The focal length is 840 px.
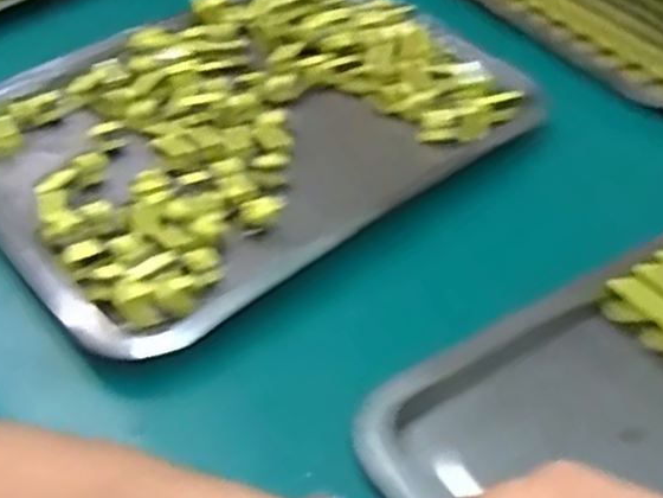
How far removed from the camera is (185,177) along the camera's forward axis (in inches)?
21.76

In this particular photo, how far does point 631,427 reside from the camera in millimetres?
480

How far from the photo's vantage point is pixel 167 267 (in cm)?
48.7

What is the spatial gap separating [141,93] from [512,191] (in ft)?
1.008

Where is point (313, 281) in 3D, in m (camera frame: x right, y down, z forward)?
(-0.013, 0.017, 0.498)

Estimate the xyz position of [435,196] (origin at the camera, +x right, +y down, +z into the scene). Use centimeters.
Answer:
(6.4, -3.6, 55.2)

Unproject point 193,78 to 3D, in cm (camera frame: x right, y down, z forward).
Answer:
(-10.4, -12.7, 61.1)

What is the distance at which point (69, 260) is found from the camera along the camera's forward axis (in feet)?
1.623

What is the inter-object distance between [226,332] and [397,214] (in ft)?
0.448

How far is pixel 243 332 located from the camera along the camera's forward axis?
0.472 m

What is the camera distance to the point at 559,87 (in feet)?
2.314

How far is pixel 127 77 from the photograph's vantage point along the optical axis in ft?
2.040

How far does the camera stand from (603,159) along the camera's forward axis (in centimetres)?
69.1

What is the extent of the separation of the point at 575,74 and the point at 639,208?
119mm

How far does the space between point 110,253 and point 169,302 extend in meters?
0.054

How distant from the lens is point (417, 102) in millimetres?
632

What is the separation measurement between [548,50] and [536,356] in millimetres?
317

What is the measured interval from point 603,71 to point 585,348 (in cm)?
28.0
